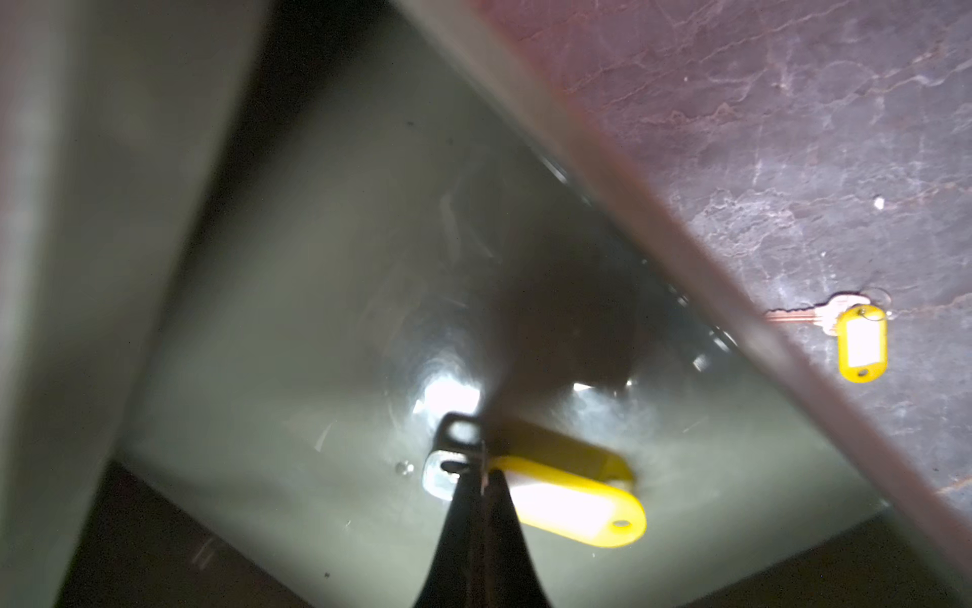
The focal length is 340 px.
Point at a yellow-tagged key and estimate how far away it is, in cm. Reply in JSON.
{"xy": [862, 324], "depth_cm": 20.0}
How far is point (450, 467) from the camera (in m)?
0.109
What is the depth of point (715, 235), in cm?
20.5
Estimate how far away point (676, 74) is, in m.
0.186
